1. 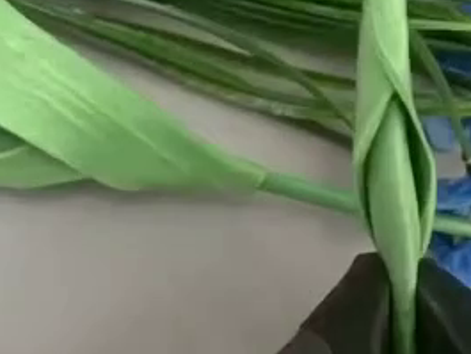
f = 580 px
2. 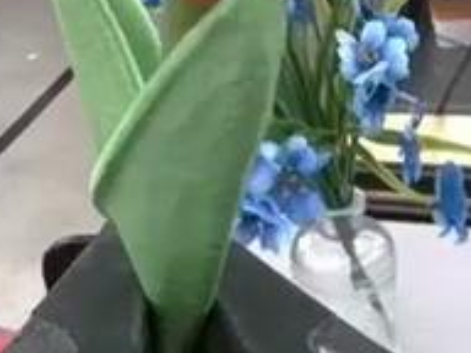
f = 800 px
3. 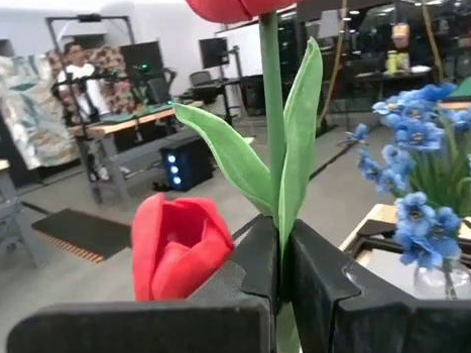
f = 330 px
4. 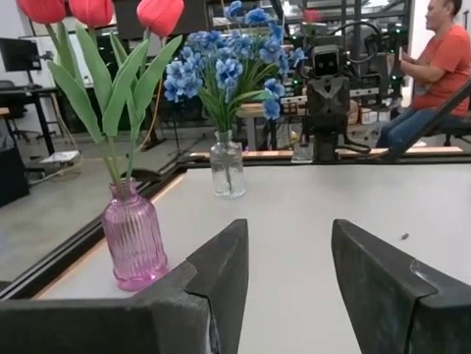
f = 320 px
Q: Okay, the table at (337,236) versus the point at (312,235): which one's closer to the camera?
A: table at (337,236)
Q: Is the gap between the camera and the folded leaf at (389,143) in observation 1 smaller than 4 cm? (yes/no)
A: no
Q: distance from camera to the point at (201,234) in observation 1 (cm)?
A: 12.4
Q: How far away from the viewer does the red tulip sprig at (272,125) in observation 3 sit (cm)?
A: 9.7
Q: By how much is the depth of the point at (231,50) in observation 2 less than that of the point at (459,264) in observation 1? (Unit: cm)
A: 5.3
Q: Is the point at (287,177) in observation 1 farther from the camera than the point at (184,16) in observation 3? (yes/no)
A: no
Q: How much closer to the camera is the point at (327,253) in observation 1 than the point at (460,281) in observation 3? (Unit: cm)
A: 22.2
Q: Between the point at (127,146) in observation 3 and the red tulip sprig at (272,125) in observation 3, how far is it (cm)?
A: 353.7
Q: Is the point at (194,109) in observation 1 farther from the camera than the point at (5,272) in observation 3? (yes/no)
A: no
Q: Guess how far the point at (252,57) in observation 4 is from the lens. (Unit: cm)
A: 52.8
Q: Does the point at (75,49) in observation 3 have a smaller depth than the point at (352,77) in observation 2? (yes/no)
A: no
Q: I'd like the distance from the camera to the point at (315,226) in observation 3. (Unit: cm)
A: 241.3
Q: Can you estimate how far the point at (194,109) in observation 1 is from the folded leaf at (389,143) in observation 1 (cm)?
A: 5.1
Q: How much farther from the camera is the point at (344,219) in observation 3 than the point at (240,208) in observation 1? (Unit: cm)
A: 229.5
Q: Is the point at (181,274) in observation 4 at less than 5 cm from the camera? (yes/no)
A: no
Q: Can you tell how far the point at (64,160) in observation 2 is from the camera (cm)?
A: 261.5
